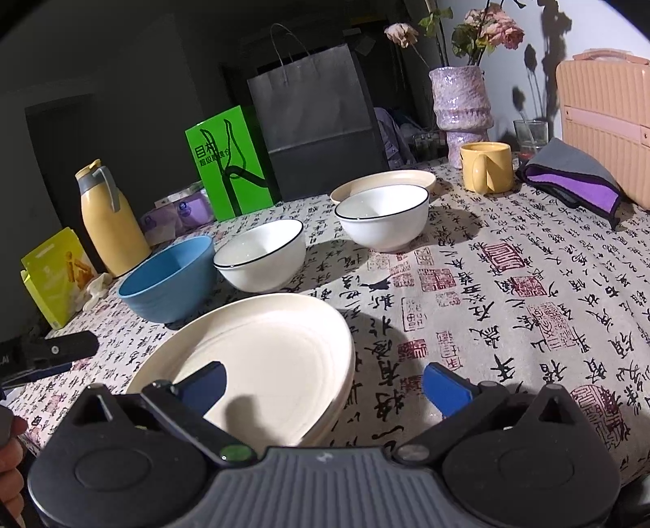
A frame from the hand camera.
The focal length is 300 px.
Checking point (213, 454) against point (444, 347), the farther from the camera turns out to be point (444, 347).
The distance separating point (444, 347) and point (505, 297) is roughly 83 mm.
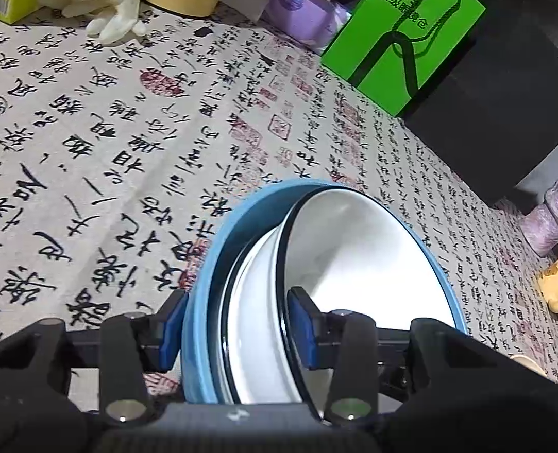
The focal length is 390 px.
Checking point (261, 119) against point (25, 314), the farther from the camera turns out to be point (261, 119).
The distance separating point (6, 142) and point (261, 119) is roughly 256 mm.
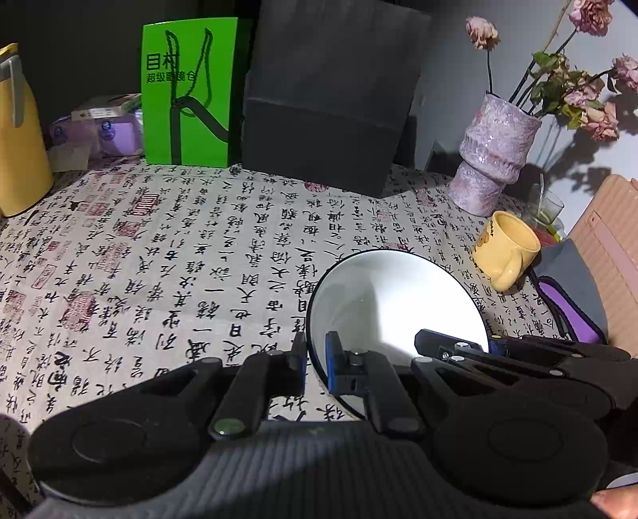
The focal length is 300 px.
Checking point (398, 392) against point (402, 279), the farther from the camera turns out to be point (402, 279).
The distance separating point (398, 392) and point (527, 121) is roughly 562 mm.
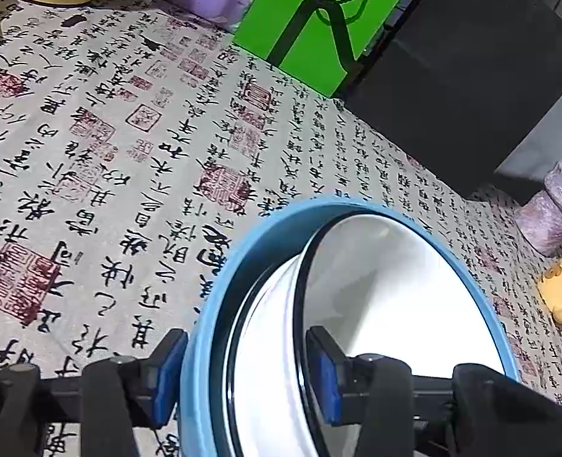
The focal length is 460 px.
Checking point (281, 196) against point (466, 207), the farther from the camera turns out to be point (466, 207).
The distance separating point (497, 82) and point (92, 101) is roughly 573 mm.
